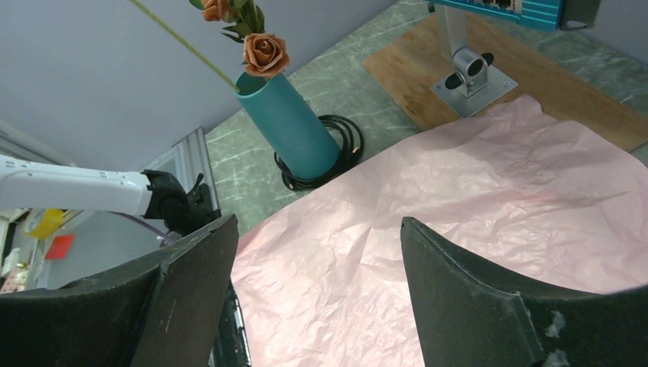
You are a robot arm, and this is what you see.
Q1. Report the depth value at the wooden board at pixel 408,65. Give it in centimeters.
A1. The depth is 64.6 cm.

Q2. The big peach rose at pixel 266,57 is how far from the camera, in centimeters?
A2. Approximately 34.7 cm.

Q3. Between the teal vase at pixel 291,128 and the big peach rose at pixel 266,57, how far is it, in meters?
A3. Just about 0.165 m.

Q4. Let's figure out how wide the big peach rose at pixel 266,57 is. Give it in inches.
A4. 1.9 in

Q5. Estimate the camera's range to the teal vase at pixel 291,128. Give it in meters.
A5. Its depth is about 0.505 m.

